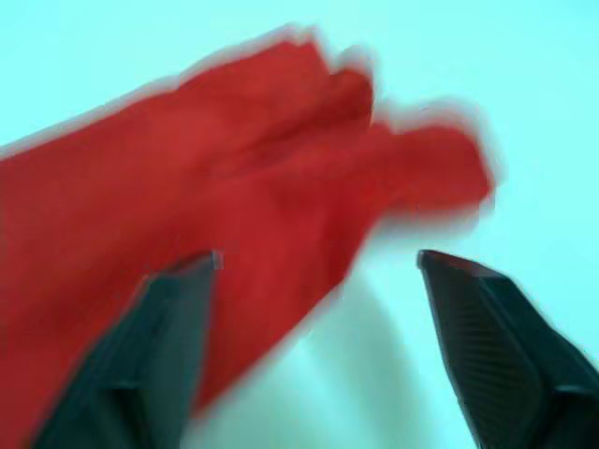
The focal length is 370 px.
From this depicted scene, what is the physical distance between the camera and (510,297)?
0.225 ft

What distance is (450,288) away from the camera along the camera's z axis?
0.276ft

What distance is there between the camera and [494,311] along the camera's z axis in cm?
6.6

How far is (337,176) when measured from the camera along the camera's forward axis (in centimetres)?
14.1

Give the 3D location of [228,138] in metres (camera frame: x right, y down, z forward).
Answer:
(-0.030, -0.035, 0.157)

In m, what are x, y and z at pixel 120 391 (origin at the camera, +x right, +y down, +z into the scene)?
(-0.028, 0.027, 0.057)

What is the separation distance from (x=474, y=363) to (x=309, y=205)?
0.076 meters

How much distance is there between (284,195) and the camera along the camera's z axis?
0.135 meters

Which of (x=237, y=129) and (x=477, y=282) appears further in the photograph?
(x=237, y=129)

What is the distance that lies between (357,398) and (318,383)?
0.041ft

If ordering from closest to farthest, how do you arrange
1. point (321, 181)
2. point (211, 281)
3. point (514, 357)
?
point (514, 357) < point (211, 281) < point (321, 181)

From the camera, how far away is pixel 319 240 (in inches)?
4.87

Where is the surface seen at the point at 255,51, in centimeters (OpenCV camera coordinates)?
(-2.3, -8.8, 18.9)

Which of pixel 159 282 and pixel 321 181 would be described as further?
pixel 321 181

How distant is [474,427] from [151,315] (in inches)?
2.72

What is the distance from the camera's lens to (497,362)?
6.5cm

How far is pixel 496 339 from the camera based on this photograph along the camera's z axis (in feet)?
0.213

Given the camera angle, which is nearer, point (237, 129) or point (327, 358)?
point (327, 358)

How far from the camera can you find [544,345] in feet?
0.198

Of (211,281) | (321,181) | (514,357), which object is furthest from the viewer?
(321,181)

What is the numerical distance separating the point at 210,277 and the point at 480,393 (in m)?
0.065

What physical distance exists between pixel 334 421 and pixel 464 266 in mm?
59
